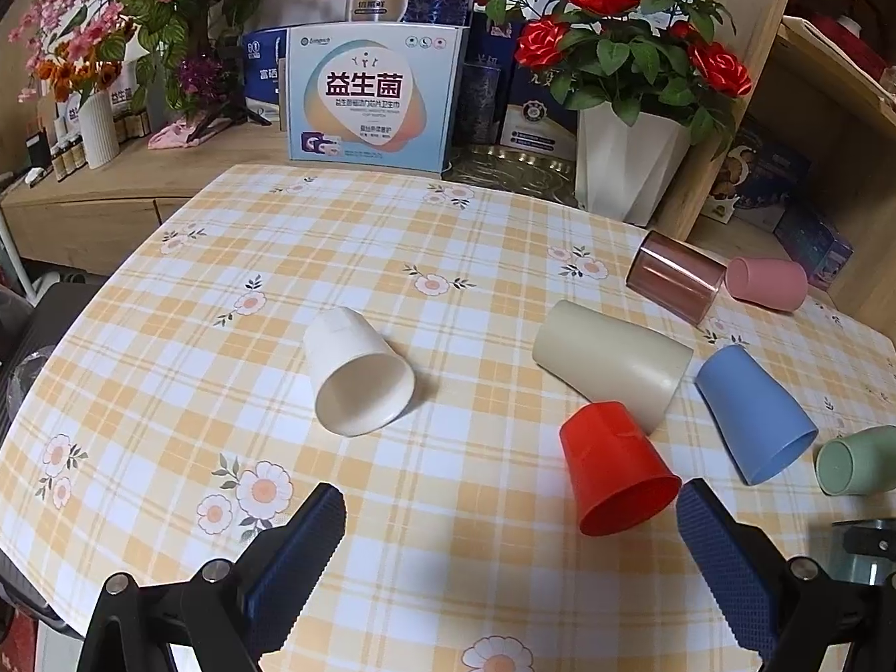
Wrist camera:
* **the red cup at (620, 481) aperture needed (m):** 0.053
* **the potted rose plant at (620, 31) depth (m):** 0.301
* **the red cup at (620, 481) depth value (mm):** 205
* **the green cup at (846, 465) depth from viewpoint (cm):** 26.5
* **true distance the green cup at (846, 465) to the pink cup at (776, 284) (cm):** 25.9
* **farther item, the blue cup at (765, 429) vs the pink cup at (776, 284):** pink cup
